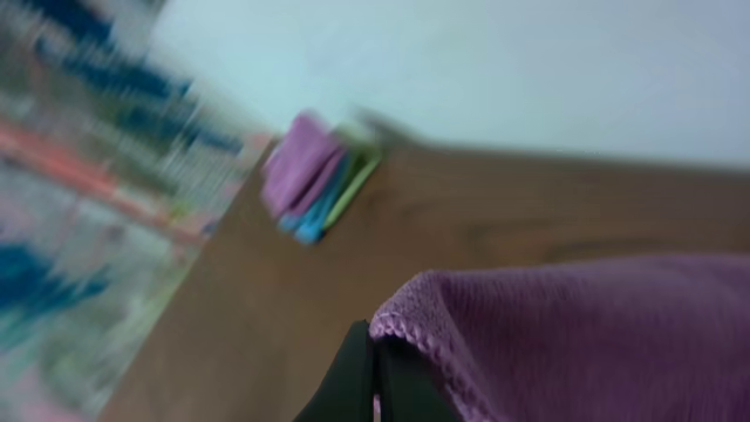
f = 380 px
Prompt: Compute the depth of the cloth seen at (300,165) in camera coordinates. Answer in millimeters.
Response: 569 millimeters

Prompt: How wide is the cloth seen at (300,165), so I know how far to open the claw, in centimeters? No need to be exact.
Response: 15 centimeters

